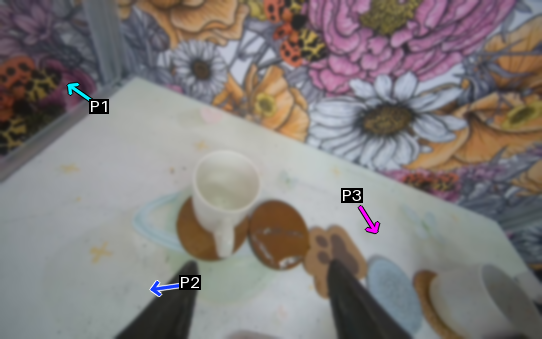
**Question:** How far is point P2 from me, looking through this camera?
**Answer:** 236 mm

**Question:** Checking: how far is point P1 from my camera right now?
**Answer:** 372 mm

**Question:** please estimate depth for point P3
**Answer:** 410 mm

